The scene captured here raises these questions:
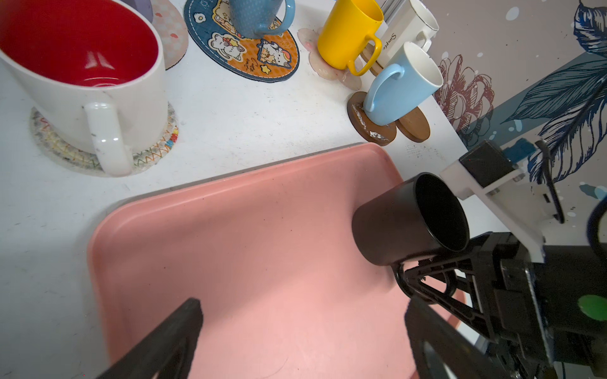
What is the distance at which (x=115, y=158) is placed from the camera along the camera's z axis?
140 millimetres

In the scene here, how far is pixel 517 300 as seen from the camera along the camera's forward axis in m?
0.147

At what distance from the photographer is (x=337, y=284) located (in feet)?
0.790

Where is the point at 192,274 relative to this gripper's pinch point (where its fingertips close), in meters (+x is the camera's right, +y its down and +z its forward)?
(-0.094, 0.021, 0.087)

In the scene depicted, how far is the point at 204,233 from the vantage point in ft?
0.653

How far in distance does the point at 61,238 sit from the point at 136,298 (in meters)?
0.069

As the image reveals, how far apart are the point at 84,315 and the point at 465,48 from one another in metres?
0.833

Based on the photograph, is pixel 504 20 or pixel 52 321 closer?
pixel 52 321

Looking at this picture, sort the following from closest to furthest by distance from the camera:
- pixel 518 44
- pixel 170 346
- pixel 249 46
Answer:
pixel 170 346 → pixel 249 46 → pixel 518 44

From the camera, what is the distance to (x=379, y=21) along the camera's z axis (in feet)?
1.126

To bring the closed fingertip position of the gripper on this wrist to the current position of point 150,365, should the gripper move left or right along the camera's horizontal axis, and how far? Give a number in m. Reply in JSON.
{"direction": "left", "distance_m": 0.046}

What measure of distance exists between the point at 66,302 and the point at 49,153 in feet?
0.366

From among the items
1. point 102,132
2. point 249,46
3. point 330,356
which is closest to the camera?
point 102,132

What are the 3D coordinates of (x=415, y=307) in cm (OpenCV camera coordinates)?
(4.7, 4.7, 8.8)

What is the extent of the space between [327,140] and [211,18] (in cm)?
24.0

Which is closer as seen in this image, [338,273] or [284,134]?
[338,273]

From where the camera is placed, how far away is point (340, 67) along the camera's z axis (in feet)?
1.323

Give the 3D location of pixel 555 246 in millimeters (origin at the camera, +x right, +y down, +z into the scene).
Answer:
(186, 43, 156)

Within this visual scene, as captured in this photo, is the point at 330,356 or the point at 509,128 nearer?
the point at 330,356

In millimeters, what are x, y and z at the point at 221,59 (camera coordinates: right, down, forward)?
(-111, -161, 293)

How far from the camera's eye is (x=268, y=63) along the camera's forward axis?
1.097 feet

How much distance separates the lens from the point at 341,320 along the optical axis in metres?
0.226

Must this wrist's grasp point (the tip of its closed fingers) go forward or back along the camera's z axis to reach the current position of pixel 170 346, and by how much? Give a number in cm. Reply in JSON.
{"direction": "back", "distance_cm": 2.1}

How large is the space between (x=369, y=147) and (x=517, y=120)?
1.469 feet

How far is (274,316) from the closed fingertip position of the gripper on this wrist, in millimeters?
125

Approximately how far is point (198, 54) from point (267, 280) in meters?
0.279

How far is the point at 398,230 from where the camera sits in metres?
0.219
